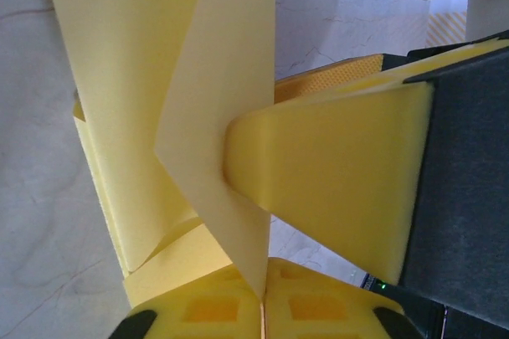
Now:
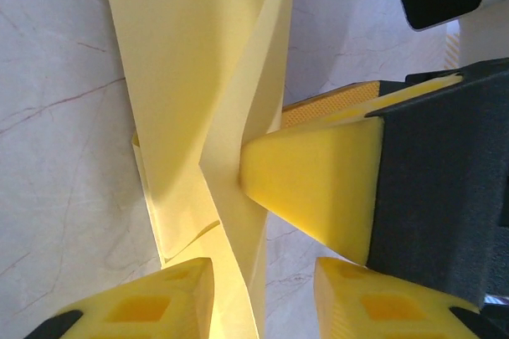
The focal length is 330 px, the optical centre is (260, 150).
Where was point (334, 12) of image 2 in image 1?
out of view
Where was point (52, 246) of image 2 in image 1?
out of view
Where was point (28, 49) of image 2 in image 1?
out of view
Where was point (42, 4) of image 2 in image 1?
out of view
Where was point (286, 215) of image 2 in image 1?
moved
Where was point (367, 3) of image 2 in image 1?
out of view
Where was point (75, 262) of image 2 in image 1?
out of view
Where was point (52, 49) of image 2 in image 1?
out of view
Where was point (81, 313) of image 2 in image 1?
on the gripper
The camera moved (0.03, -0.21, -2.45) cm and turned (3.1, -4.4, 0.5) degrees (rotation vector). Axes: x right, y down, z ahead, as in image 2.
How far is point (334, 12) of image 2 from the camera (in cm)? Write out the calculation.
Same point in image 1: out of view, so can't triangulate
Depth ≈ 18.0 cm
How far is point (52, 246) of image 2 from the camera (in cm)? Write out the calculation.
Same point in image 1: out of view, so can't triangulate
Depth ≈ 7.7 cm
